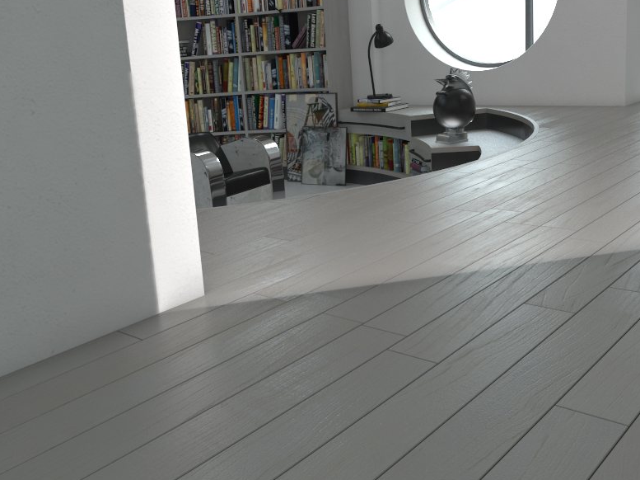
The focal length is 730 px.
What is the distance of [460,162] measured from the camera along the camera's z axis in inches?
212

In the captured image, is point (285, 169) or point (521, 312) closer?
point (521, 312)

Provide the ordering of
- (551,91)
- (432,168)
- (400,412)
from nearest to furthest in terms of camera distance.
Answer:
(400,412), (432,168), (551,91)

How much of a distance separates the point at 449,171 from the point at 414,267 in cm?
150

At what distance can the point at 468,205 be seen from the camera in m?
2.86

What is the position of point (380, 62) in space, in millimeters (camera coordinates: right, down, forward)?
(575, -1698, 6904)

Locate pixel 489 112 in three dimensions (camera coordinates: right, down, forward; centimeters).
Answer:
(142, -107, 609)

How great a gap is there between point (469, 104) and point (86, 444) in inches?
180

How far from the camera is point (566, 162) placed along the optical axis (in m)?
3.59

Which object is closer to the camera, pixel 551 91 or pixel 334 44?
pixel 551 91

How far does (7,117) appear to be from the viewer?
60.7 inches

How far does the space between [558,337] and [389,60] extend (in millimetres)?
5583

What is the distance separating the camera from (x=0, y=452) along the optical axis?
1.31 meters

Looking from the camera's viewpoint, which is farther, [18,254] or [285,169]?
[285,169]

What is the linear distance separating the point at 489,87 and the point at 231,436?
5.49 metres

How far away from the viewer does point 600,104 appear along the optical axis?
18.8 feet

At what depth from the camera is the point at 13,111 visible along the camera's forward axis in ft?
5.09

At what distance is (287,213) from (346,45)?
4.36 m

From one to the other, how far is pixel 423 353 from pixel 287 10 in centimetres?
578

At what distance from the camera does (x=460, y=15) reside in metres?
25.6

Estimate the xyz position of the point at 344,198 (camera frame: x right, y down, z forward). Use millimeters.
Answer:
(106, -179, 3132)

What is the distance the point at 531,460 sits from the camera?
1.20 meters

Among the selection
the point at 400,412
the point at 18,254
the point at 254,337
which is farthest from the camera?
the point at 254,337
